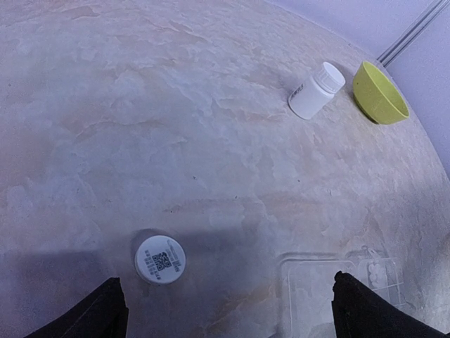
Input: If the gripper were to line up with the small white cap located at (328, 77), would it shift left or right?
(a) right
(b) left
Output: (a) right
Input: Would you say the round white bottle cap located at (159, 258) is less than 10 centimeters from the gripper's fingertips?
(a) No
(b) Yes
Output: (b) Yes
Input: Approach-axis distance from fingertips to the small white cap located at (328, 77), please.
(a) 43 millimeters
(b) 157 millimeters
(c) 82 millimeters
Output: (b) 157 millimeters
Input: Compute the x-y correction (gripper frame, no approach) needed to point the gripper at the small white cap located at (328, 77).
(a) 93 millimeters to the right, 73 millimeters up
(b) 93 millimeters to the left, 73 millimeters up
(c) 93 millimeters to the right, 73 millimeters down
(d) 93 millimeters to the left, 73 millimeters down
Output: (a) 93 millimeters to the right, 73 millimeters up
